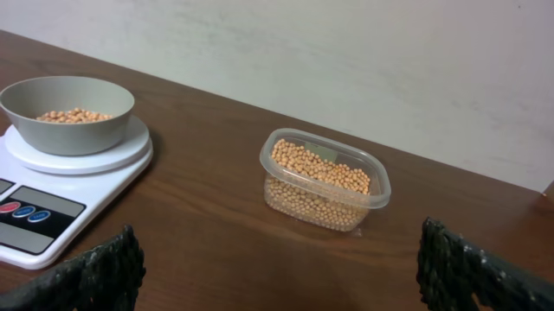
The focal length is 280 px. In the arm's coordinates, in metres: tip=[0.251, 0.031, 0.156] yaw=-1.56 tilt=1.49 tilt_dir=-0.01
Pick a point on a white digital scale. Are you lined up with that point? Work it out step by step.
White digital scale: pixel (58, 189)
Where the gripper would land, going straight down: below the image
Gap right in the image ≈ -0.185 m
Gap up in the image ≈ 0.152 m
Image right, in the arm's axes = (cos(yaw), sin(yaw)) = (cos(-1.56), sin(-1.56)) = (0.011, -1.000)
Image up, in the arm's axes = (-sin(yaw), cos(yaw)) = (1.000, 0.011)
Move = gap right * image right + gap up * image up = -0.185 * (0.011, -1.000) + 0.152 * (1.000, 0.011) = (0.150, 0.187) m
Goal = tip + move = (0.251, 0.031) + (0.150, 0.187) = (0.401, 0.218) m
Distance to move = sqrt(0.150^2 + 0.187^2) = 0.240 m
Lined up (within 0.02 m)? 0.240 >= 0.02, so no
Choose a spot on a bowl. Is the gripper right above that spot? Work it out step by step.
Bowl: pixel (39, 95)
Where the gripper would land, going straight down: below the image
Gap right in the image ≈ -0.256 m
Gap up in the image ≈ 0.240 m
Image right, in the arm's axes = (cos(yaw), sin(yaw)) = (cos(-1.56), sin(-1.56)) = (0.011, -1.000)
Image up, in the arm's axes = (-sin(yaw), cos(yaw)) = (1.000, 0.011)
Move = gap right * image right + gap up * image up = -0.256 * (0.011, -1.000) + 0.240 * (1.000, 0.011) = (0.237, 0.259) m
Goal = tip + move = (0.251, 0.031) + (0.237, 0.259) = (0.488, 0.290) m
Distance to move = sqrt(0.237^2 + 0.259^2) = 0.351 m
Lined up (within 0.02 m)? 0.351 >= 0.02, so no
